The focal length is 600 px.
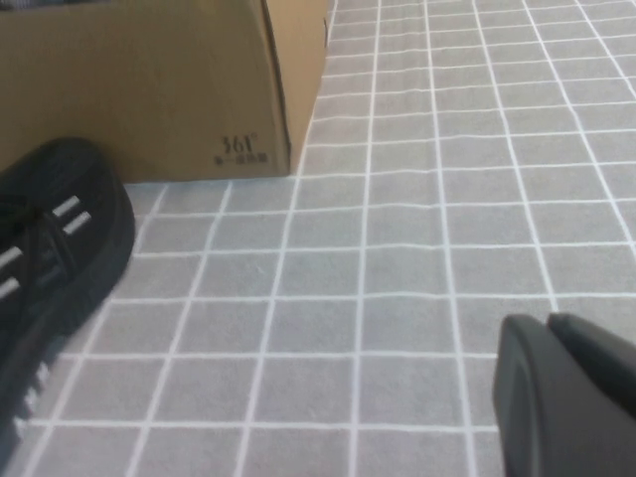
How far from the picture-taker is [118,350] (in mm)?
316

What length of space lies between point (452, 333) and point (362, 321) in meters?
0.045

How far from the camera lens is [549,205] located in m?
0.361

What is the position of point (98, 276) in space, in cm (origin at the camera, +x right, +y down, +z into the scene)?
(-11.8, 1.8, 33.6)

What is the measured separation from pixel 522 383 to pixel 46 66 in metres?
0.364

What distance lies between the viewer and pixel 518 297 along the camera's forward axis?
0.307m

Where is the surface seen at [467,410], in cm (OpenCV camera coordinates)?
(6.8, 7.2, 26.1)

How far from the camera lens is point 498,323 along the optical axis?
296mm

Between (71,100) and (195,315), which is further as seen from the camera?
(71,100)

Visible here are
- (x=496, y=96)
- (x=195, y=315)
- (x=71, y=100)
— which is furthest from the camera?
(x=496, y=96)

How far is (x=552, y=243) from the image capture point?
1.100 ft

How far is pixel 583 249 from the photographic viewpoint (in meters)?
0.329

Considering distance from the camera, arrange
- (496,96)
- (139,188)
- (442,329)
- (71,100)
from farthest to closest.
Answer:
1. (496,96)
2. (139,188)
3. (71,100)
4. (442,329)

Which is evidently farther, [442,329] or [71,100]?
[71,100]

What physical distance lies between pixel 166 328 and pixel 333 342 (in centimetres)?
9.2

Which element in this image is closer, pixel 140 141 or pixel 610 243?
pixel 610 243

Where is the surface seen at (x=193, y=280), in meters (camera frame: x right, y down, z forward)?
(-0.068, 0.021, 0.349)

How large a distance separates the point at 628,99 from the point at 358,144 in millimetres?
201

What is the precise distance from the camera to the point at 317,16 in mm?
510

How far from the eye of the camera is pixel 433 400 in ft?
0.875

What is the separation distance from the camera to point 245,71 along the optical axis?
0.360 m

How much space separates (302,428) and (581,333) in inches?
7.10
